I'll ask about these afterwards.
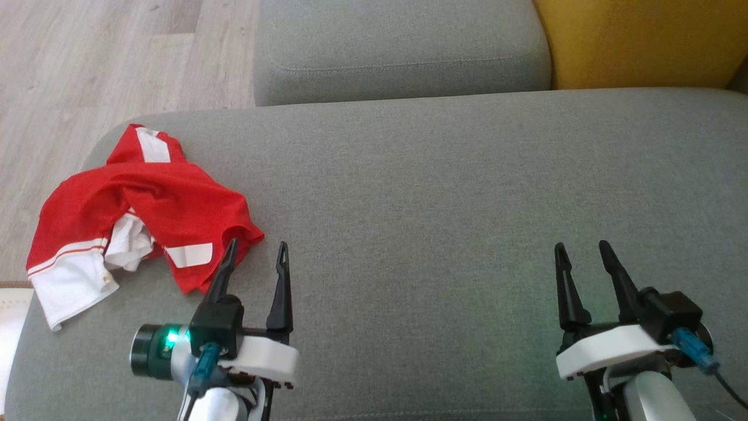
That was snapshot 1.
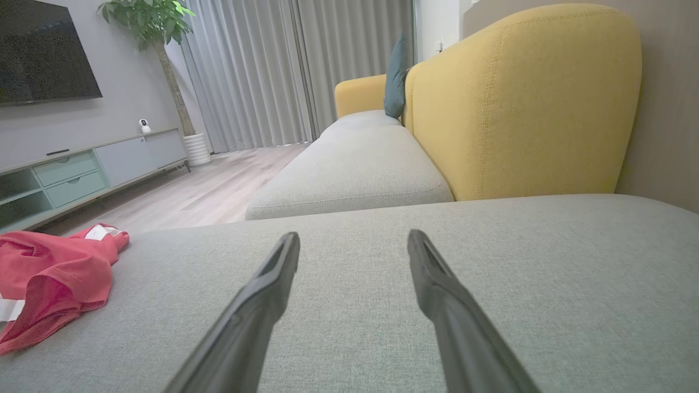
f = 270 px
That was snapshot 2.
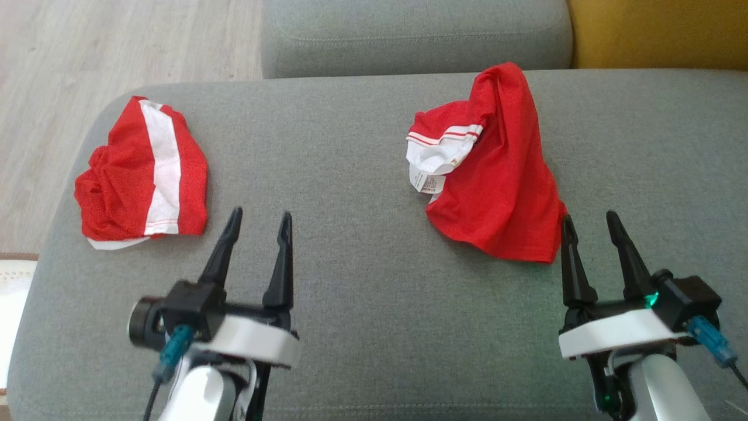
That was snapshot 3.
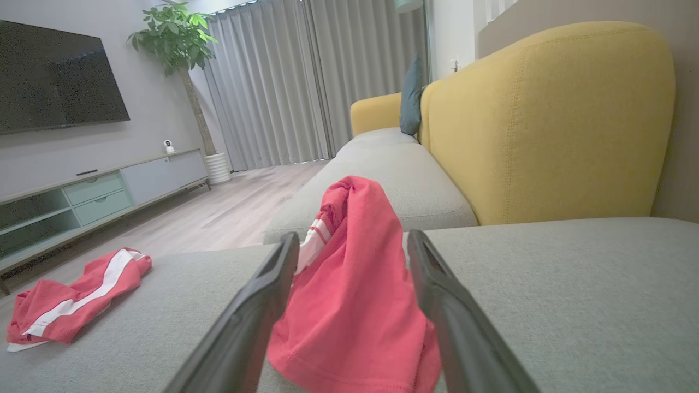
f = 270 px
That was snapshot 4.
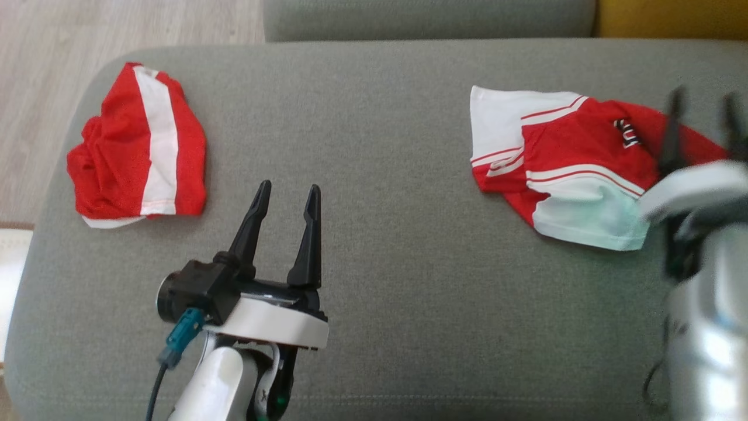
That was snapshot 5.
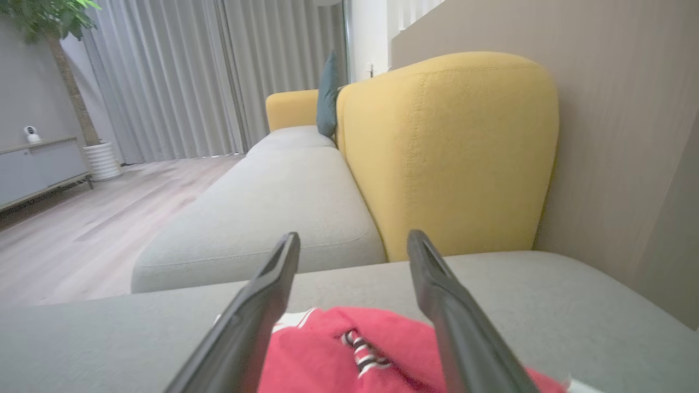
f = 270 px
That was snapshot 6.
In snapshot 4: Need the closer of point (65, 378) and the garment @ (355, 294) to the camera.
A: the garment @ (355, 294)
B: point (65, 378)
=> A: the garment @ (355, 294)
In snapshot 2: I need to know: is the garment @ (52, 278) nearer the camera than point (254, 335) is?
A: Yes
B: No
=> B: No
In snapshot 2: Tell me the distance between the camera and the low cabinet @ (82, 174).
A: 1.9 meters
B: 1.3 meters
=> A: 1.9 meters
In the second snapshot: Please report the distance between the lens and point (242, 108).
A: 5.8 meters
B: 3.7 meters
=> B: 3.7 meters
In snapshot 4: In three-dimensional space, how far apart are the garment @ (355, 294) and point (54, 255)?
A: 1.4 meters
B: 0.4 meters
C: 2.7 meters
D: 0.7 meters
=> C: 2.7 meters
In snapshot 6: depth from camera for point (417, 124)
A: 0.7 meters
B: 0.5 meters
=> B: 0.5 meters
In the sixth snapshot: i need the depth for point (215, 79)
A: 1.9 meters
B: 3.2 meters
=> B: 3.2 meters
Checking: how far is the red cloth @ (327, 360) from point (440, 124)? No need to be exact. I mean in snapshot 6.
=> 0.4 meters
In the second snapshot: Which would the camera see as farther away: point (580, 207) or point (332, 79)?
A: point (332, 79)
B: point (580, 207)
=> A: point (332, 79)
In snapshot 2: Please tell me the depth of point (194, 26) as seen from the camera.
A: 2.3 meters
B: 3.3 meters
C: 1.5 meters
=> B: 3.3 meters
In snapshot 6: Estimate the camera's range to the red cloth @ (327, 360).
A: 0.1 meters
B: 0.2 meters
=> B: 0.2 meters
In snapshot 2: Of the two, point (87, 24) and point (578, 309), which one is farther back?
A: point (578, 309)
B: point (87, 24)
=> B: point (87, 24)
